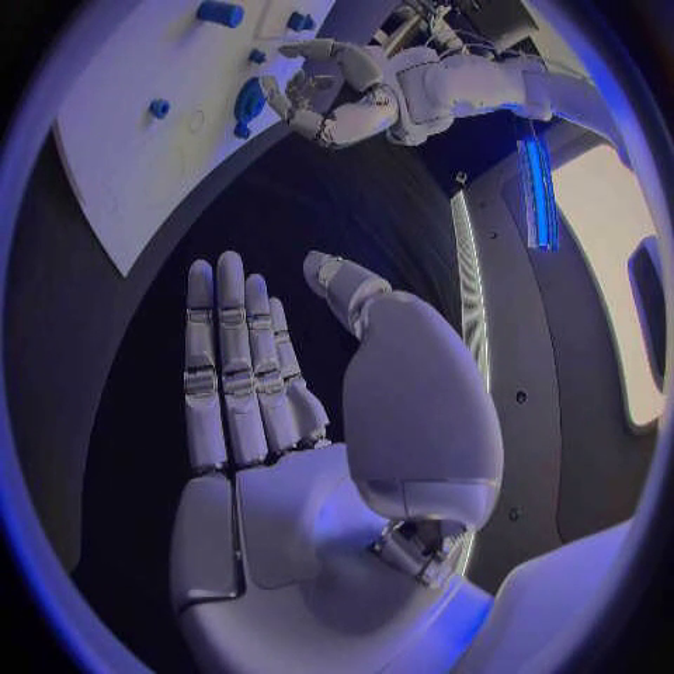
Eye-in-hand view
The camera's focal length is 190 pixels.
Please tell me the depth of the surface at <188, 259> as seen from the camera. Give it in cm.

24.3 centimetres.

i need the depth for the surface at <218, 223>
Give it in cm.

27.9 centimetres.

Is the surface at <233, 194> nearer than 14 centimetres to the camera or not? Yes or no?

No.

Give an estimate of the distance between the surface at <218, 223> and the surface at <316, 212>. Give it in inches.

9.2 inches.

